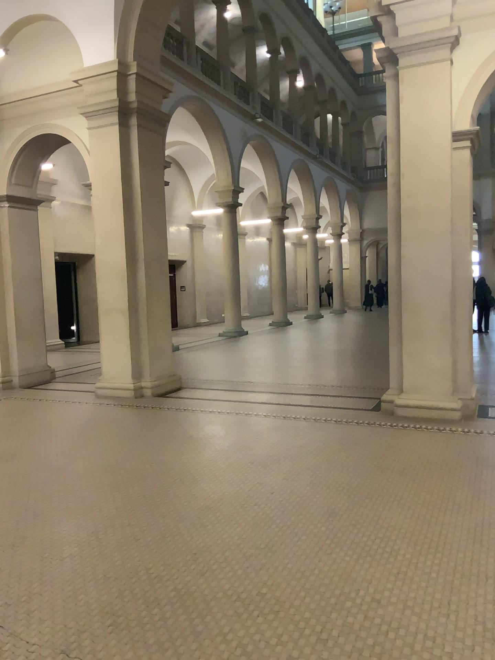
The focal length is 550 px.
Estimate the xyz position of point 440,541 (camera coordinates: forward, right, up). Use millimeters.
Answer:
(3240, 1153, -1297)

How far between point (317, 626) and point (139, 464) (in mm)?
2636

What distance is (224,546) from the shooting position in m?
3.27

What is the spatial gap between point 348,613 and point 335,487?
62.6 inches

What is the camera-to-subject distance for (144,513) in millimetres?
3787

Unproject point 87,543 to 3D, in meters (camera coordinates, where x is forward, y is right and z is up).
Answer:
(3.35, -0.97, -1.36)

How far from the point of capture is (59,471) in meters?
4.64

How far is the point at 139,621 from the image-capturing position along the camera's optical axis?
8.45 ft

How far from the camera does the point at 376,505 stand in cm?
379

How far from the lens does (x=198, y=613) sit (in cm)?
262

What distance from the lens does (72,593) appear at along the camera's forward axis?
283cm

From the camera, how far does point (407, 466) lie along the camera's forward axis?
450cm

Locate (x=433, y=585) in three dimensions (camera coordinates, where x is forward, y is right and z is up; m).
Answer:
(2.79, 0.95, -1.34)

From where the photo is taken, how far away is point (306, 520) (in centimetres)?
359
